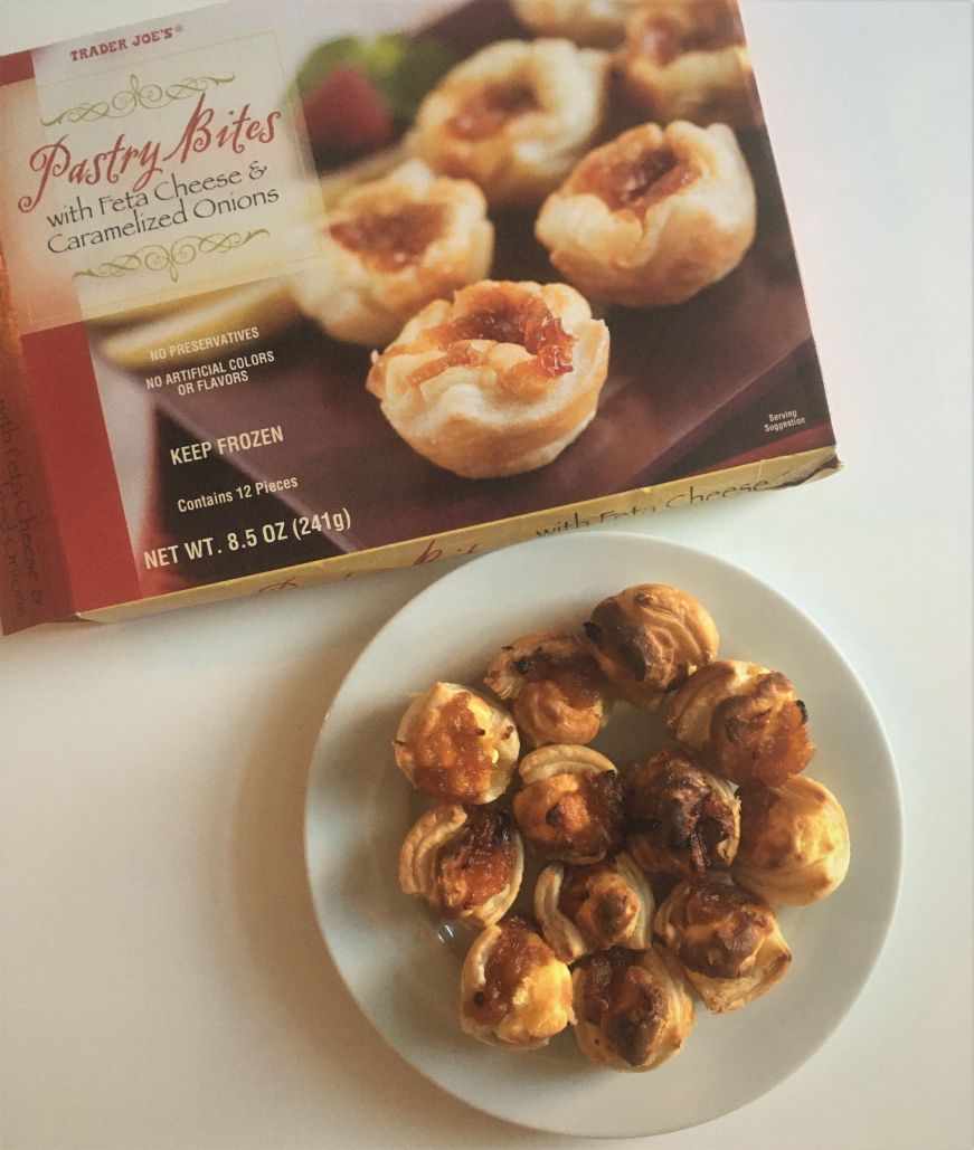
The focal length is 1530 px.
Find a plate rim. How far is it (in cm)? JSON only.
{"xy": [786, 605], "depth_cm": 51.0}
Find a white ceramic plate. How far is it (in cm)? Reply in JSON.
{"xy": [434, 952], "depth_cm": 51.3}
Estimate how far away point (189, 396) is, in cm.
51.0
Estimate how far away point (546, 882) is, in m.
0.504
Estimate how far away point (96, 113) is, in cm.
51.7
